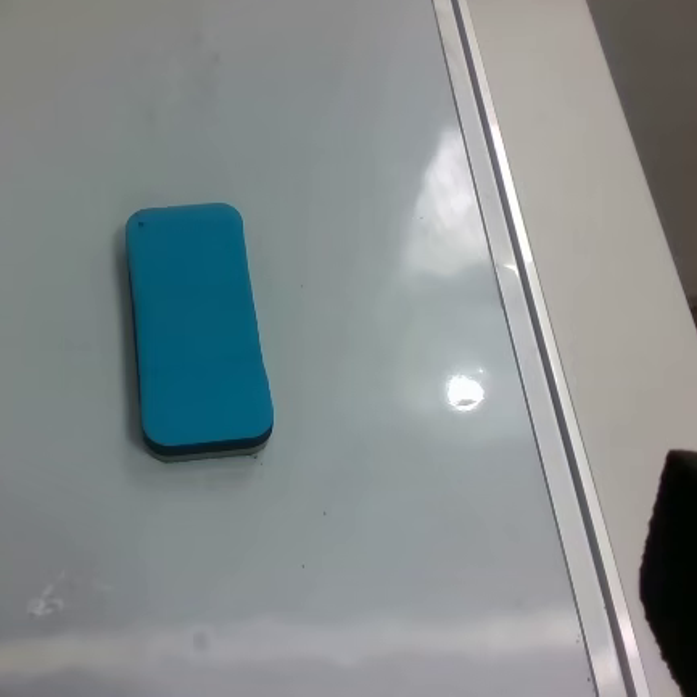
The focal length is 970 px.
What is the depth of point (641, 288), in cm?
46.5
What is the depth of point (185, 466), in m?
0.404
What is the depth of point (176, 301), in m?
0.435
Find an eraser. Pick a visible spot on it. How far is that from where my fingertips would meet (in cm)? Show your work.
Where the fingertips would meet: at (253, 565), depth ~ 12.0 cm
Eraser: at (198, 329), depth ~ 42.9 cm
Forward = object depth - fingertip depth = 42.9 - 12.0 = 30.9 cm
Right of the fingertips ~ -1.2 cm
Down from the fingertips ~ -2.5 cm
Straight-line distance = sqrt(forward**2 + right**2 + down**2) = sqrt(30.9**2 + (-1.2)**2 + (-2.5)**2) = 31.0 cm
